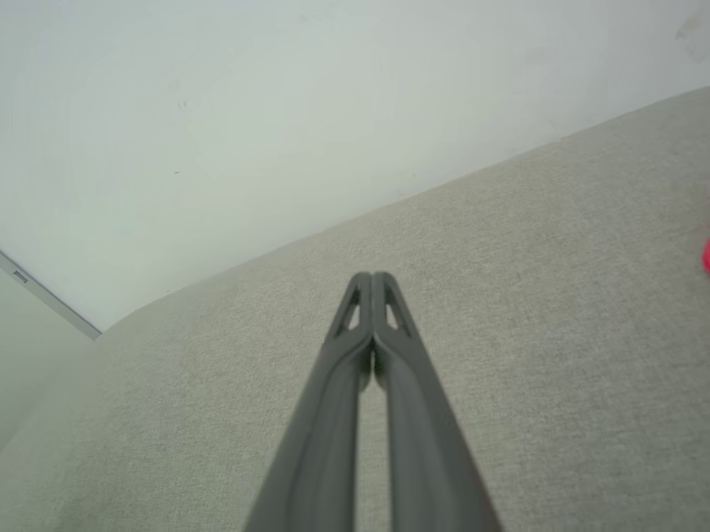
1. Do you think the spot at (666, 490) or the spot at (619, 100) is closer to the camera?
The spot at (666, 490)
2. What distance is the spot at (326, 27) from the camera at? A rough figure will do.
530 millimeters
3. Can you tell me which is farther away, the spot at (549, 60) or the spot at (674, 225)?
The spot at (549, 60)
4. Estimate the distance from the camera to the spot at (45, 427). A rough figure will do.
469 millimeters
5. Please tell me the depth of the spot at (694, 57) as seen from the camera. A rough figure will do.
467 millimeters
